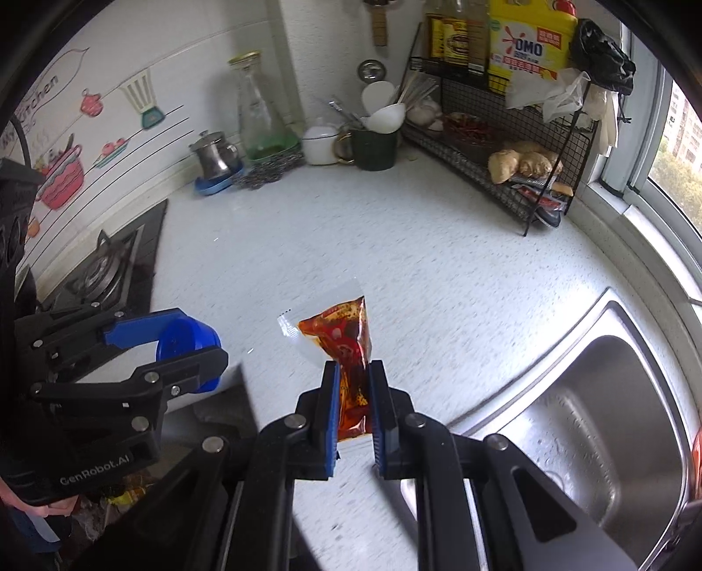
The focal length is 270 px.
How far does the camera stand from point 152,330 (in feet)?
0.453

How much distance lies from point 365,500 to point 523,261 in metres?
0.342

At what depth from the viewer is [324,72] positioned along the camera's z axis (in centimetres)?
39.2

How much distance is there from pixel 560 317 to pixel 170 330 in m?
0.390

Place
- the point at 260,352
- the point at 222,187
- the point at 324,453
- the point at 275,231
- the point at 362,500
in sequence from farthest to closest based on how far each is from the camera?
the point at 222,187 > the point at 275,231 > the point at 260,352 > the point at 362,500 > the point at 324,453

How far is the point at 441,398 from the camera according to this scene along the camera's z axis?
0.233m

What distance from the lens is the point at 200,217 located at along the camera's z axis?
0.461 meters

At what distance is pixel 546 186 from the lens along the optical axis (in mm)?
292

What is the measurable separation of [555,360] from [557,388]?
0.104ft

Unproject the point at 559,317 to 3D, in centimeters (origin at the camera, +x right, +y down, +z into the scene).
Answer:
(25.4, 2.2, 25.6)

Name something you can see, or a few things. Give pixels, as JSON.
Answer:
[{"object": "steel sink", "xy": [614, 417]}]

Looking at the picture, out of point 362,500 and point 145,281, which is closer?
point 362,500

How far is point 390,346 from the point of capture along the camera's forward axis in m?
0.270

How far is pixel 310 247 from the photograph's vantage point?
0.365m

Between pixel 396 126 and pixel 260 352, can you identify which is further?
pixel 396 126

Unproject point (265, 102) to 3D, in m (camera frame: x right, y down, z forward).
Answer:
(-0.184, -0.415, 0.428)

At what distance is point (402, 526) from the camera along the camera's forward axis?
16.8 centimetres

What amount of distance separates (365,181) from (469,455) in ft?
1.516
